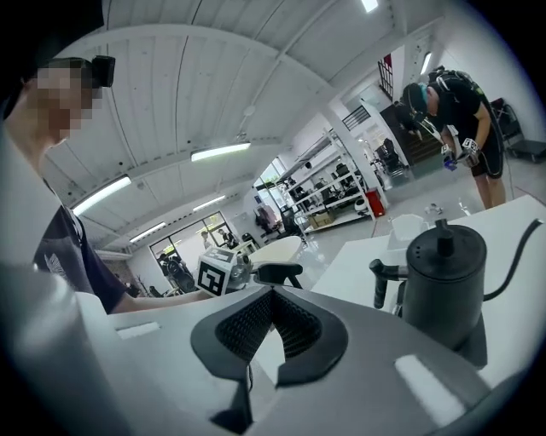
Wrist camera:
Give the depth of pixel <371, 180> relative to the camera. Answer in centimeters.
221 centimeters
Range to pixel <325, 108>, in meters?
2.15 meters
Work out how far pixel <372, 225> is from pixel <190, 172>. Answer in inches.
153 inches
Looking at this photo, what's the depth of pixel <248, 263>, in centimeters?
26 centimeters
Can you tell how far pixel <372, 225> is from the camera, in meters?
1.99 meters
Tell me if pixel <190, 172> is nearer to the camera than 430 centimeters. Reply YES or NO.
YES
